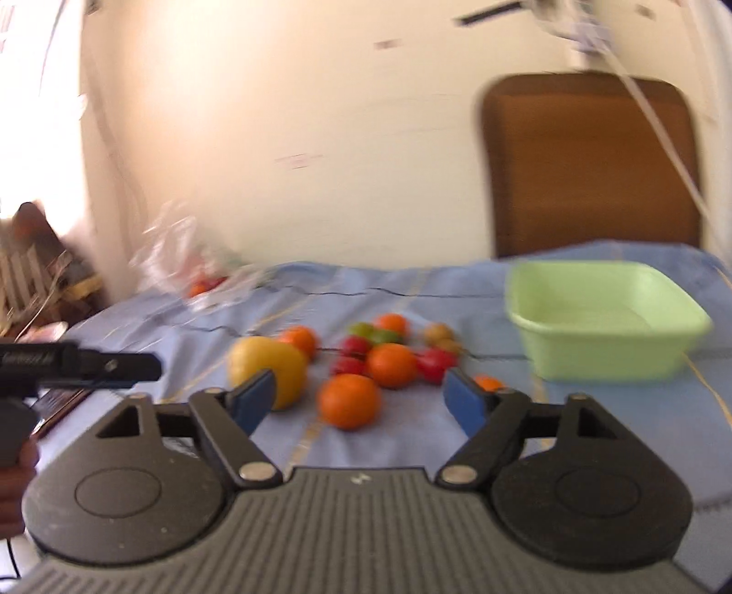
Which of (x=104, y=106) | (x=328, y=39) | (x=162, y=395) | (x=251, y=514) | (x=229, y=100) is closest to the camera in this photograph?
(x=251, y=514)

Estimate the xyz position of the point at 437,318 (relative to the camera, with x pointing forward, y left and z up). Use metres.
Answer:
(0.361, -0.084, -0.027)

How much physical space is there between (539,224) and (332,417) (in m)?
0.406

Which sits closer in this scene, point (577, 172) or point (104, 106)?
point (577, 172)

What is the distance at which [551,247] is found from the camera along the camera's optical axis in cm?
44.6

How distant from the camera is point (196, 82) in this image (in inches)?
22.71

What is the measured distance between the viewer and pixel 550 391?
0.211 meters

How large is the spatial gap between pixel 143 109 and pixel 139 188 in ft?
0.709

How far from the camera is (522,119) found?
0.388 meters

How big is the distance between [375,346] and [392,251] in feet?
0.993

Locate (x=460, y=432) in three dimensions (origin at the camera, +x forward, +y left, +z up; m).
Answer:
(0.195, -0.064, -0.088)

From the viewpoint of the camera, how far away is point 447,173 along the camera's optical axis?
48.5 centimetres

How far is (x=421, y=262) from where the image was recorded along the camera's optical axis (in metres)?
0.556

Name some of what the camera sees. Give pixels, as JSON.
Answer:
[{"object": "empty light green basin", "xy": [604, 320]}]

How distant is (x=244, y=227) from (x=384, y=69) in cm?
41.3

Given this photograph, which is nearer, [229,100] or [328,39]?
[328,39]

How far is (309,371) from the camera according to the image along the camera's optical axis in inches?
11.75

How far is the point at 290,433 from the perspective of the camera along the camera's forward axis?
222mm
